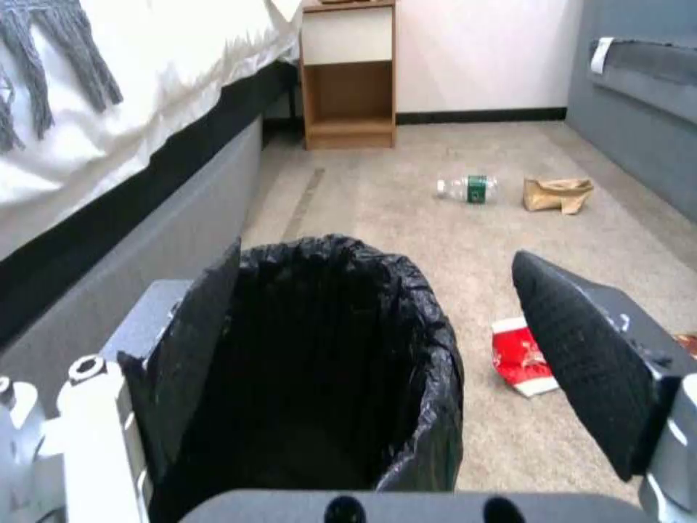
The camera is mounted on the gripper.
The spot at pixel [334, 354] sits 15.5 in from the camera.
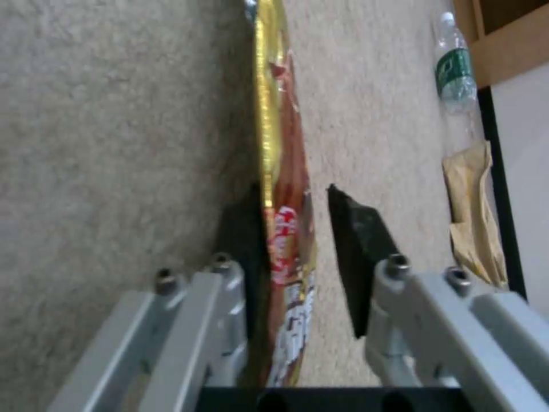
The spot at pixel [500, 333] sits 2.6 in from the camera.
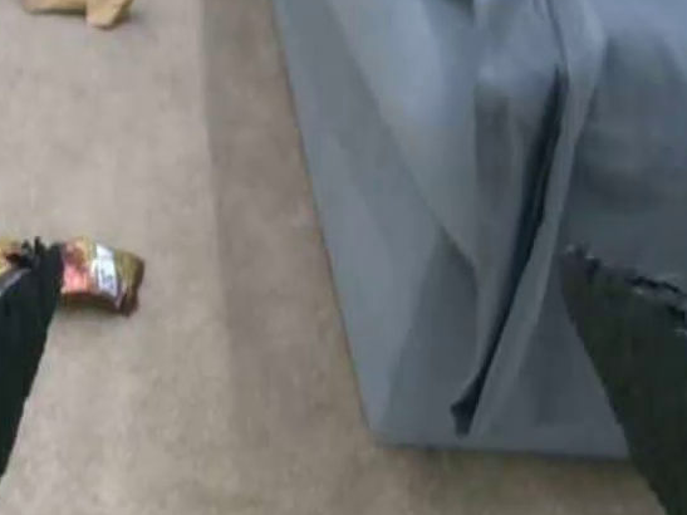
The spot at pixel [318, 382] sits 21.9 in from the camera.
